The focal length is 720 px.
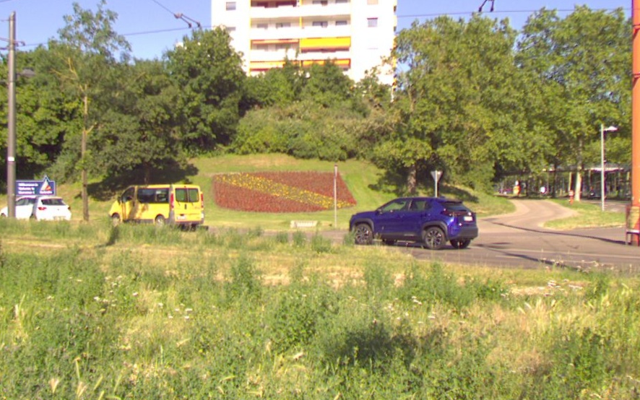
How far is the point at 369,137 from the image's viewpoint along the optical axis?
53956 millimetres

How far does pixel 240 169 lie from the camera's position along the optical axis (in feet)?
170

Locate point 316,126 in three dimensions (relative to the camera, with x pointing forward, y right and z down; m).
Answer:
(54.32, -0.38, -5.39)

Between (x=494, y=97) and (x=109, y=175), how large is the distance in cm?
4155

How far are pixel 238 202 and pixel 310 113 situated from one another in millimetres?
14444

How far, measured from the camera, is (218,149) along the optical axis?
53683mm

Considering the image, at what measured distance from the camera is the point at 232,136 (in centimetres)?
5355

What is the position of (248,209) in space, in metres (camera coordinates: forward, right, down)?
(43.22, -4.39, 0.54)

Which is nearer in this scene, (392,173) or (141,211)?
(141,211)

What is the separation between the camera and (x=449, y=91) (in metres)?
44.7

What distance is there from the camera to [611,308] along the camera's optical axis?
7.93m

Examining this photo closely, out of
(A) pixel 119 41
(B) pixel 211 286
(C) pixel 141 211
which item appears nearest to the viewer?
(B) pixel 211 286

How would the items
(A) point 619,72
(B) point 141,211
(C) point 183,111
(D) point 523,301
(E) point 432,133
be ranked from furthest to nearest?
(A) point 619,72
(C) point 183,111
(E) point 432,133
(B) point 141,211
(D) point 523,301

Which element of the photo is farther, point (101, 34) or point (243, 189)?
point (243, 189)

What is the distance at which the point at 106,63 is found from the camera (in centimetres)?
2468

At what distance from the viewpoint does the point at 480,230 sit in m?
21.1

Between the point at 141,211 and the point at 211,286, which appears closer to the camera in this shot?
the point at 211,286

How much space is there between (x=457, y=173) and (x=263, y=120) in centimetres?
1540

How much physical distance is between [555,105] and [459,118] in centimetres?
3055

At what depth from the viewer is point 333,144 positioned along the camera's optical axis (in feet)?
175

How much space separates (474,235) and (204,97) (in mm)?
34355

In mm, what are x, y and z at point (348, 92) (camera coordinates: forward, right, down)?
(65028, 2484, -9396)

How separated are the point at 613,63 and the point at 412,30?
31.2 metres
